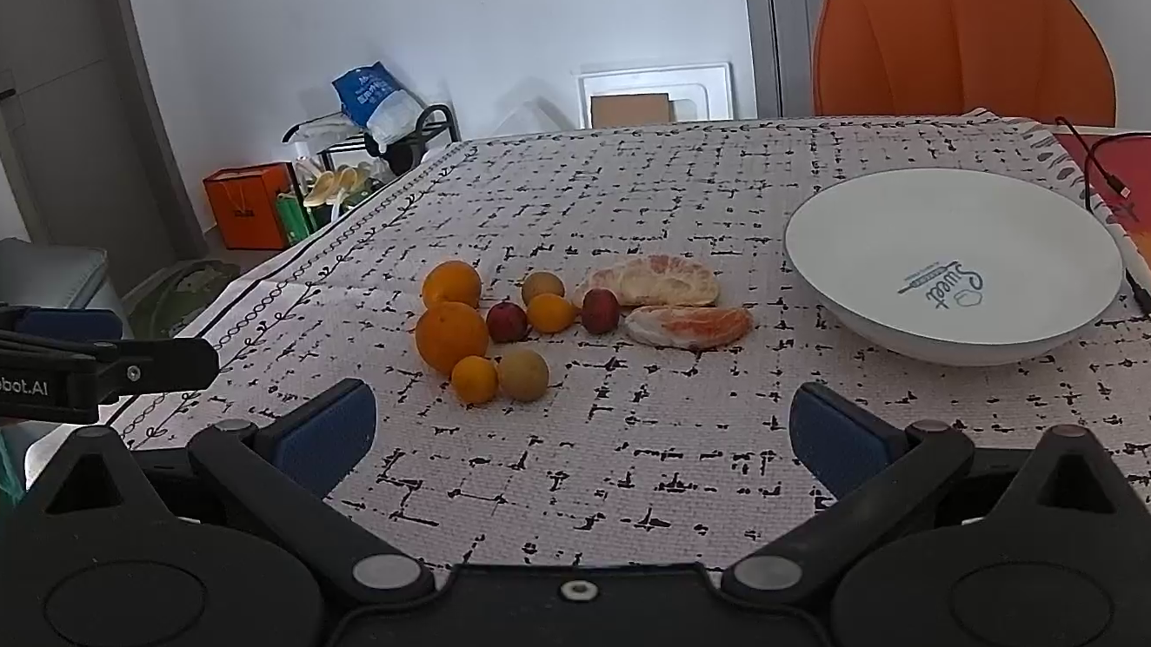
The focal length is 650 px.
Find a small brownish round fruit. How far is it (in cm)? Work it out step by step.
Position in the image: (524, 376)
Opposite edges: (523, 348), (523, 401)
Size in the image = 401 − 348 = 53 px
Physical size ≈ 2.7 cm
Distance from the camera = focal length × physical size / size in the image = 650 × 2.7 / 53 = 33.1 cm
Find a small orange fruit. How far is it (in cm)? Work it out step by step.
Position in the image: (452, 333)
Opposite edges: (419, 353), (480, 316)
Size in the image = √((480 − 419)² + (353 − 316)²) = 71 px
Physical size ≈ 4.0 cm
Distance from the camera = focal length × physical size / size in the image = 650 × 4.0 / 71 = 36.6 cm
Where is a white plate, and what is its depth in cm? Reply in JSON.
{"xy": [944, 266], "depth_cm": 35.5}
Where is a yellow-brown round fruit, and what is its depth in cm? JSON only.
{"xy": [543, 281], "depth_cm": 39.8}
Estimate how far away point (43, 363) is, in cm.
14.4
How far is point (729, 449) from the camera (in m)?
0.268
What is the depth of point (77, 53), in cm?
202.4
